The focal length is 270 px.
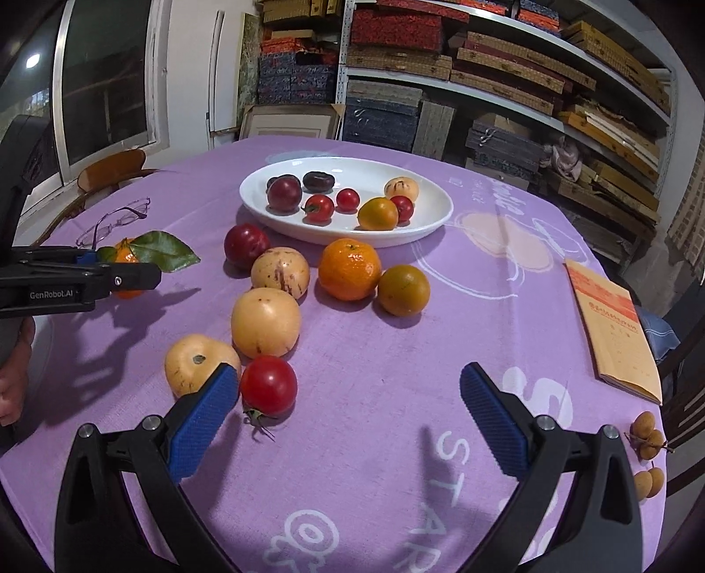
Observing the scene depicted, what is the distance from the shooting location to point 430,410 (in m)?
0.146

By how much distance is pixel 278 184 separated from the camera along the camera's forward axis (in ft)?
0.908

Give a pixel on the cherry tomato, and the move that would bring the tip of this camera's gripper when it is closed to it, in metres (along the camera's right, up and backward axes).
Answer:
[269,386], offset (-0.041, -0.011, 0.005)

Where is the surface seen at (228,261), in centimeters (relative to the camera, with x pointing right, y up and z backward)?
(-11.3, 2.8, -23.5)

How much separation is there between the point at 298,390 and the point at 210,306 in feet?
0.327

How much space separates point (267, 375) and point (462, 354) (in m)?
0.135

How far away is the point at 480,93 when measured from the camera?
0.918 m

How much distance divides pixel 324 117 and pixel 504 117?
0.962m

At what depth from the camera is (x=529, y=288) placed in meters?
0.249

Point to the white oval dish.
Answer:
(435, 220)

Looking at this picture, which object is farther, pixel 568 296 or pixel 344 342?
pixel 568 296

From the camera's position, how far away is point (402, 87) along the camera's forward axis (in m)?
1.073

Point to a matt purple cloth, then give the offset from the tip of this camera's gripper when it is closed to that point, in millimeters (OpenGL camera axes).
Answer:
(375, 396), offset (15, -27, -23)

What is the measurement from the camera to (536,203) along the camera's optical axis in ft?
1.706

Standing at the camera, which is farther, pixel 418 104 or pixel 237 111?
pixel 237 111

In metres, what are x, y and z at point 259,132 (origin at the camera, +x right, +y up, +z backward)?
(-0.531, 0.946, -1.351)

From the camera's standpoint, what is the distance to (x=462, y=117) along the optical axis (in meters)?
1.142

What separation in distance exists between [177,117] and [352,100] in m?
0.960

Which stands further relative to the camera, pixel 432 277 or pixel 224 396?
pixel 432 277

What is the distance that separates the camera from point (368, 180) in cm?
39.4
